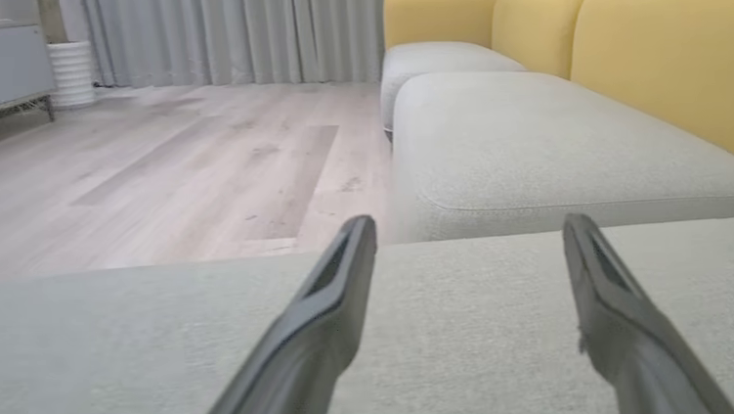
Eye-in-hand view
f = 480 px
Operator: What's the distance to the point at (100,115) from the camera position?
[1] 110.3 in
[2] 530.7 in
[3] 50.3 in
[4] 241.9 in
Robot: 1
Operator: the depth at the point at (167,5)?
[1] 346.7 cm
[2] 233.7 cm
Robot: 1
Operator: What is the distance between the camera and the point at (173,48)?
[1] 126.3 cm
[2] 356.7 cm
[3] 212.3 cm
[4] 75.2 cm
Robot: 2
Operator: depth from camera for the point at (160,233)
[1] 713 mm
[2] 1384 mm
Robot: 2
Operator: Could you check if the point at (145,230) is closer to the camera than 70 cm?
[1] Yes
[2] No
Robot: 2
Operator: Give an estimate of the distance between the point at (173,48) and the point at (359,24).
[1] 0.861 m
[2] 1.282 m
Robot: 2
